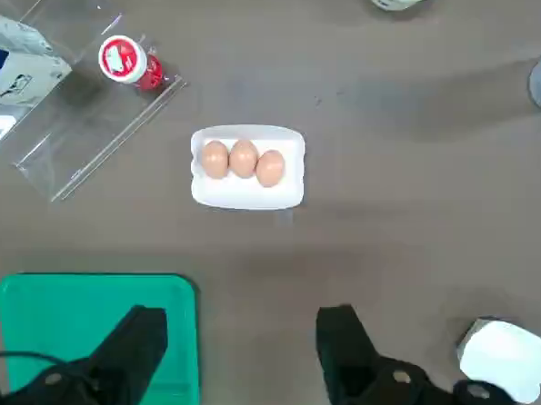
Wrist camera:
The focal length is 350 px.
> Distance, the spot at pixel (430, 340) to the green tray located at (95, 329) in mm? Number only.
584
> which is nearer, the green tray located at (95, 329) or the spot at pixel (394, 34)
spot at pixel (394, 34)
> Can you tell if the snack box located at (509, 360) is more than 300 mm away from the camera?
Yes.
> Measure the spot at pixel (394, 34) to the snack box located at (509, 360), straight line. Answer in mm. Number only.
557
